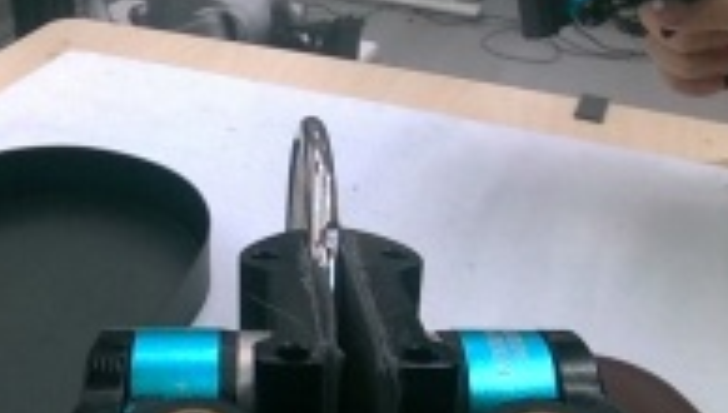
Q: I'm checking: point (88,249) further than 920 millimeters from the camera?
(A) No
(B) Yes
A: (A) No
Q: What's the distance to point (602,125) from the camera position?
(A) 610 millimeters
(B) 1150 millimeters
(C) 323 millimeters
(D) 171 millimeters
A: (A) 610 millimeters
Q: Find the real distance, not the image one, between point (88,249) and point (576,137).
(A) 349 millimeters
(B) 710 millimeters
(C) 171 millimeters
(D) 84 millimeters
A: (A) 349 millimeters
